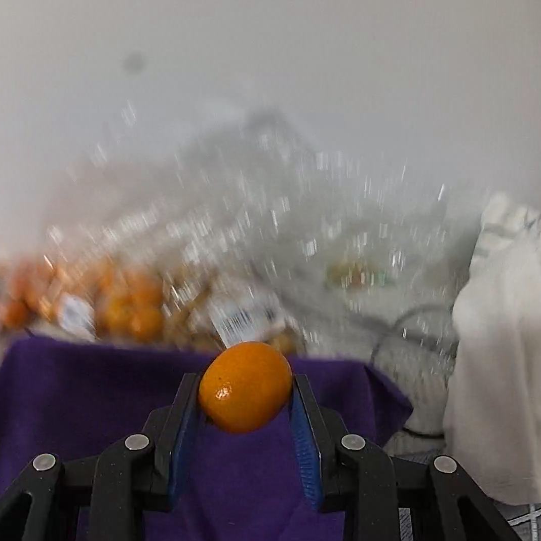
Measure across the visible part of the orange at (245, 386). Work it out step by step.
True size ≈ 3.3 cm
Edge pixels: (215, 423), (275, 350)
Apparent size = √((275 - 215)² + (423 - 350)²) = 94 px
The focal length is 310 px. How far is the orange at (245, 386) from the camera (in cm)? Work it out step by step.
Depth = focal length × true size / apparent size = 310 × 3.3 / 94 = 10.9 cm
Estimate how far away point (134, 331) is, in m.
0.28
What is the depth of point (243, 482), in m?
0.18
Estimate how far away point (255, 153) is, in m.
0.26
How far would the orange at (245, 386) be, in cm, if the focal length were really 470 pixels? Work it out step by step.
Depth = focal length × true size / apparent size = 470 × 3.3 / 94 = 16.5 cm
